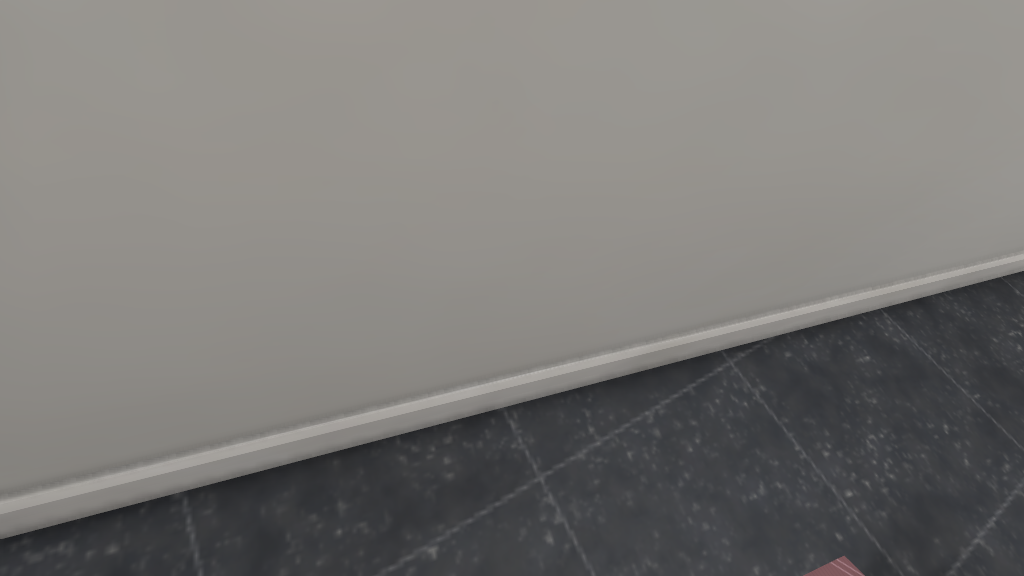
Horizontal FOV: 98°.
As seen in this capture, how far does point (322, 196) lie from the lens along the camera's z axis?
233 millimetres

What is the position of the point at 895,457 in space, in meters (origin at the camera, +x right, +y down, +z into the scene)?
(0.609, 0.269, 0.716)

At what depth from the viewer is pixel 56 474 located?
1.362 feet

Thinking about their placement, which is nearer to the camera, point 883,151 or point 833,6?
point 833,6

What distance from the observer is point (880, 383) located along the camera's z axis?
31.05 inches

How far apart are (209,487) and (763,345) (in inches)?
33.34

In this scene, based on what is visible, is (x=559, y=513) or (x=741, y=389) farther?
(x=741, y=389)

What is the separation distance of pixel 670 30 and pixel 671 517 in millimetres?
599

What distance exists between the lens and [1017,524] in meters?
0.691

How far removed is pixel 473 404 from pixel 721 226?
36.5 centimetres

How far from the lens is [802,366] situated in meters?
0.778

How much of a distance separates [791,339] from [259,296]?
0.844m

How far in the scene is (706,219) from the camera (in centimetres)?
38.3

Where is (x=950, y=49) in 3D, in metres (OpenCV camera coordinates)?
(0.281, -0.153, 0.289)

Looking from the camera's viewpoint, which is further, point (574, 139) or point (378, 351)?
point (378, 351)

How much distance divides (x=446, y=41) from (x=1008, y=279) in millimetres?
1407

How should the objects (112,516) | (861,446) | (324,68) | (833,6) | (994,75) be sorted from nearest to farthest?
1. (324,68)
2. (833,6)
3. (994,75)
4. (112,516)
5. (861,446)

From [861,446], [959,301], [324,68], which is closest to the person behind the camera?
[324,68]

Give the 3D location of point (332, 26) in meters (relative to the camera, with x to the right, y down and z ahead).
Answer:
(-0.066, -0.096, 0.166)

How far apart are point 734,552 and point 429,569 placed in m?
0.398

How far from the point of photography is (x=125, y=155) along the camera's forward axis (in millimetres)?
183

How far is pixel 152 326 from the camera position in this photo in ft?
0.915

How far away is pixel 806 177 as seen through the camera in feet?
1.227
